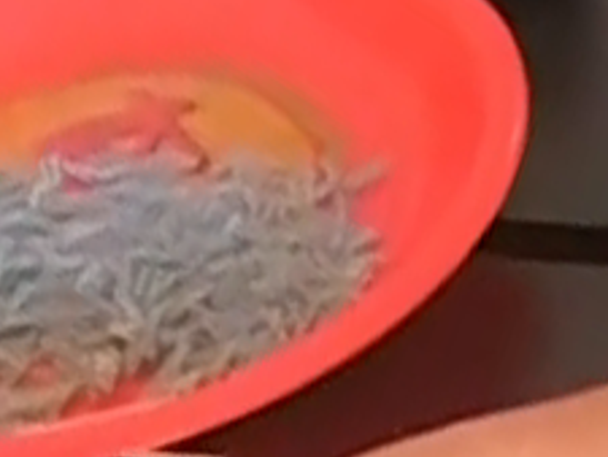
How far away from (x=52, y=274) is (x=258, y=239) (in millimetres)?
51

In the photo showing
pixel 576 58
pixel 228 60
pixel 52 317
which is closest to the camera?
pixel 52 317

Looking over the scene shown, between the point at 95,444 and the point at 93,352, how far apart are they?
3.8 cm

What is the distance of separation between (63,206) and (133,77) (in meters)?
0.06

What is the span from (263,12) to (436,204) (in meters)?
0.10

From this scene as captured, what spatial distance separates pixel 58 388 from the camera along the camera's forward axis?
0.45m

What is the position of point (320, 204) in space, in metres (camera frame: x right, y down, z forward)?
(0.004, -0.006, 0.490)

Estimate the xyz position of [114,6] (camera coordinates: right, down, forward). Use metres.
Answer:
(-0.053, -0.062, 0.549)

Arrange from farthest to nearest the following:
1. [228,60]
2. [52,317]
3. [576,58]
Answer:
[576,58] → [228,60] → [52,317]

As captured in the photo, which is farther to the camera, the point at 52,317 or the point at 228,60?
the point at 228,60

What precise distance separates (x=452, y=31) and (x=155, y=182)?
0.09 metres

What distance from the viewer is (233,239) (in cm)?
48.0

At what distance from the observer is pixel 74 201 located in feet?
1.64

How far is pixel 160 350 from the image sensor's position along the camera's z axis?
1.488ft

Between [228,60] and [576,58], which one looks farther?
[576,58]

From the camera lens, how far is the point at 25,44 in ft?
1.80

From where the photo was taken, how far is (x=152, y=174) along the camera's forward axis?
501mm

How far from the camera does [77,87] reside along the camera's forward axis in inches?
21.56

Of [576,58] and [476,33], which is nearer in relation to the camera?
[476,33]

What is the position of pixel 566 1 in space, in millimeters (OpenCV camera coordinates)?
(89, -78, 660)

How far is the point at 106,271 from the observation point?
472mm

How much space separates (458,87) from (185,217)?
0.08m

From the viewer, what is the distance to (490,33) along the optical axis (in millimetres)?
498
